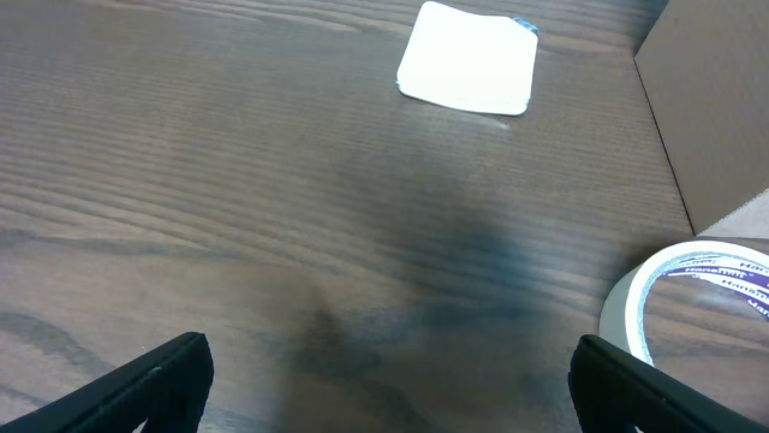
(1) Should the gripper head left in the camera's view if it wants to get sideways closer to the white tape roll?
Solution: no
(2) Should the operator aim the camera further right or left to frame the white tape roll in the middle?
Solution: right
